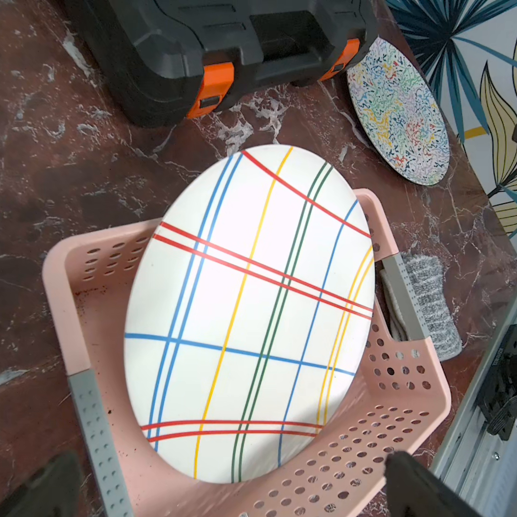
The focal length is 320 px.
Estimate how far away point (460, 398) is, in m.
0.447
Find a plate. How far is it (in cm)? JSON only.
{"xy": [248, 312], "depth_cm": 24.9}
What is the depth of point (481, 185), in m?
0.638
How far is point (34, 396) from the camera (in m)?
0.217
